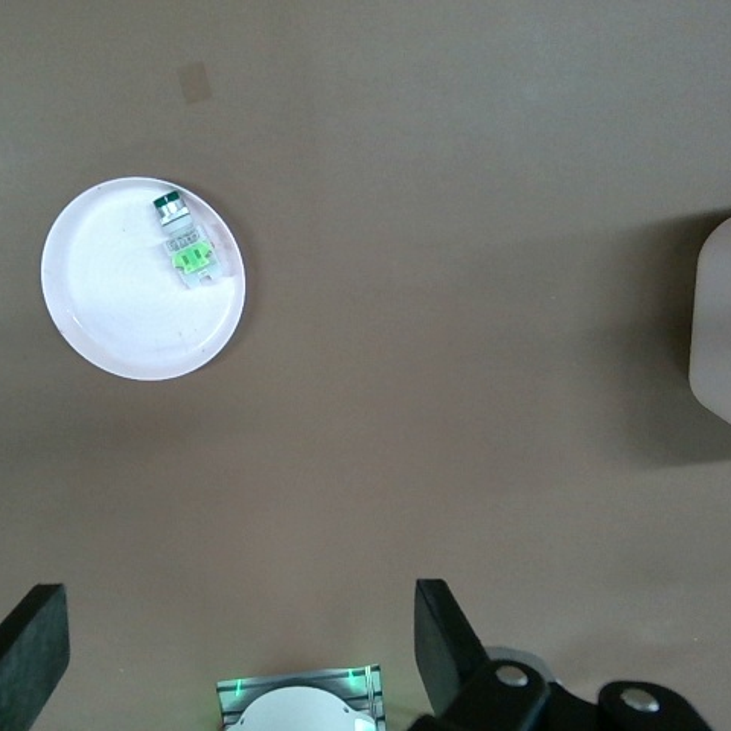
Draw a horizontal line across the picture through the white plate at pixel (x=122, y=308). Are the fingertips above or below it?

below

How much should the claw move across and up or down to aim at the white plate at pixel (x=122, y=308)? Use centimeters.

left: 14.1 and up: 8.8

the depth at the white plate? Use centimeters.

55.8

